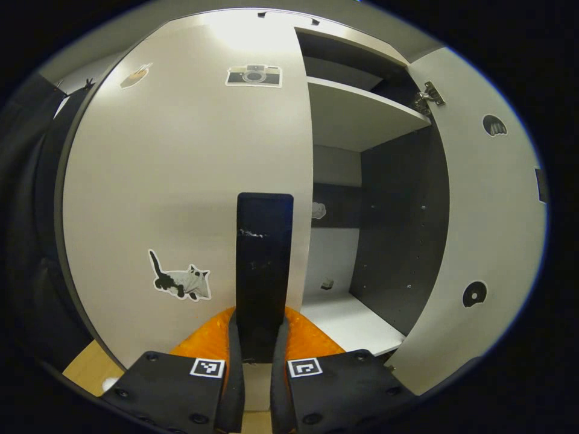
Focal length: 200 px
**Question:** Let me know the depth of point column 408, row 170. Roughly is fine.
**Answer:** 31cm

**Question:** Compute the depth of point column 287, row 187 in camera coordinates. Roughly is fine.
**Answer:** 14cm

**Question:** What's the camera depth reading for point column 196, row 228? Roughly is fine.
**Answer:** 13cm

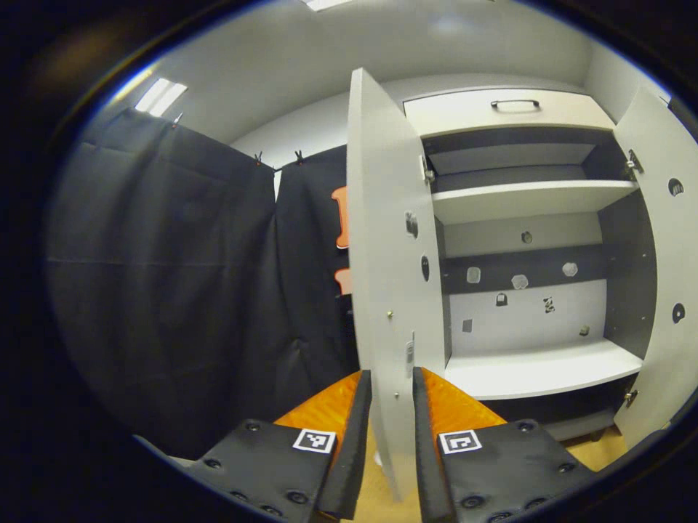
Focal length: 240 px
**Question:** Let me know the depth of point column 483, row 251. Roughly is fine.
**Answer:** 50cm

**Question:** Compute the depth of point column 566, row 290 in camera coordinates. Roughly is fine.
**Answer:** 38cm

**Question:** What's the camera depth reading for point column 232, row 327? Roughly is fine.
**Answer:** 76cm

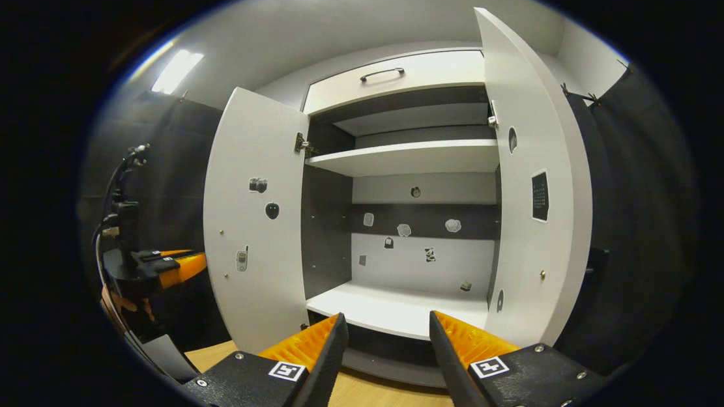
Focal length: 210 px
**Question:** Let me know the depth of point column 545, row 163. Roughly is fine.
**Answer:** 11cm

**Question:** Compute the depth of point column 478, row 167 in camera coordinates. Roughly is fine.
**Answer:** 49cm

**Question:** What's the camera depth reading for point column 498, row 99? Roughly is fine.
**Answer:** 24cm

